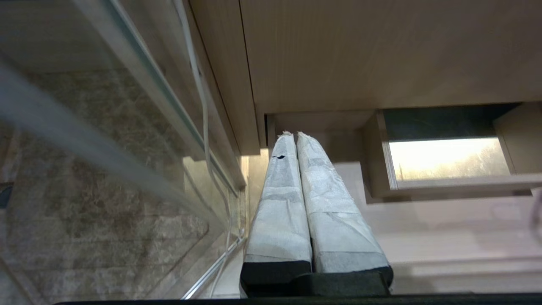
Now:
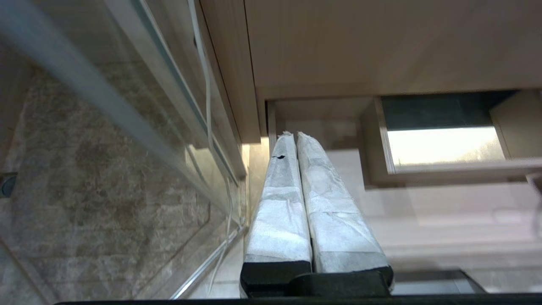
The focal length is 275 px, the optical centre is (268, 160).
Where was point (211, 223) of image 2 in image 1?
[210, 234]
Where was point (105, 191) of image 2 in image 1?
[103, 202]
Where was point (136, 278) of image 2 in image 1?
[134, 291]
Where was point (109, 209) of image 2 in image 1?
[106, 220]
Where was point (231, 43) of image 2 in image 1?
[229, 62]
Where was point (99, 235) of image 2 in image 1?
[96, 247]
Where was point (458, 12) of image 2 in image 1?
[465, 31]
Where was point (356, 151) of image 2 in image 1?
[358, 163]
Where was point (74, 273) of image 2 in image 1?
[71, 286]
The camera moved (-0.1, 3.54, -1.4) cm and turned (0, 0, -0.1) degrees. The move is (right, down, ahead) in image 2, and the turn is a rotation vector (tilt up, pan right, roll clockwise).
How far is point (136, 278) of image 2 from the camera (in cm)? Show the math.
Same point in image 1: (134, 291)
Lens distortion: small
Corrected for the turn = (134, 291) rotated by (0, 0, 0.1) degrees = (134, 291)
Disparity in y = 291 - 278 = 13 px
Pixels from centre = 291 - 160 = 131 px
Depth = (focal length * move down - pixels from centre * move ahead) / disparity = (275 * 3.54 - 131 * (-1.4)) / 13 = (973.5 - (-183.4)) / 13 = 1156.9 / 13 = 89.0 cm
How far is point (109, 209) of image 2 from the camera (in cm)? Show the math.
Same point in image 1: (106, 220)
Lens distortion: small
Corrected for the turn = (106, 220) rotated by (0, 0, 0.1) degrees = (106, 220)
Disparity in y = 220 - 209 = 11 px
Pixels from centre = 220 - 160 = 60 px
Depth = (focal length * move down - pixels from centre * move ahead) / disparity = (275 * 3.54 - 60 * (-1.4)) / 11 = (973.5 - (-84)) / 11 = 1057.5 / 11 = 96.1 cm
